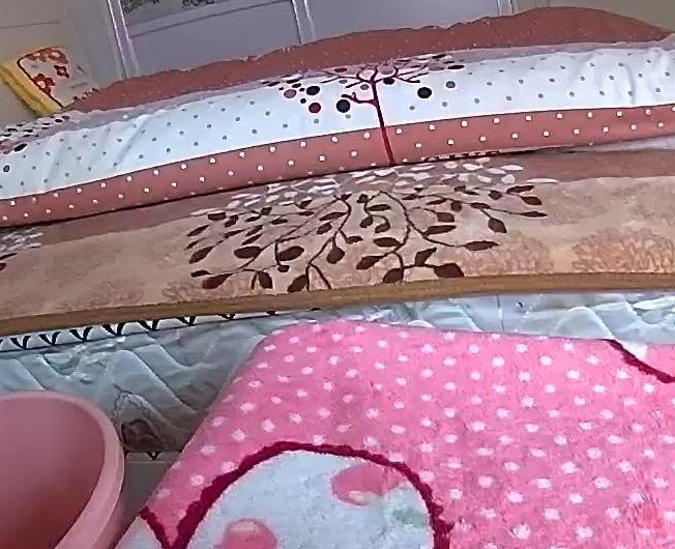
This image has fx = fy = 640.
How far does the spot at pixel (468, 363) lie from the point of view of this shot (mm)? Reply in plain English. From the viewpoint of this photo, the spot at pixel (468, 363) is 360 millimeters away.
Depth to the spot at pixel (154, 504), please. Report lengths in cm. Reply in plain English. Along the camera's viewing axis, the spot at pixel (154, 504) is 27.5 centimeters out.
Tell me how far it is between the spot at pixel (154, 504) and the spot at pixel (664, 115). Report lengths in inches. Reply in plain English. The direct distance between the spot at pixel (154, 504) and the spot at pixel (664, 115) works out to 28.0 inches.
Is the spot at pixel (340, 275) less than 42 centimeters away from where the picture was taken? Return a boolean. False
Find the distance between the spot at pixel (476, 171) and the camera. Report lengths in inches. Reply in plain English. The z-distance from the camera to the spot at pixel (476, 171) is 28.1 inches.
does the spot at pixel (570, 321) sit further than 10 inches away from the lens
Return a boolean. True
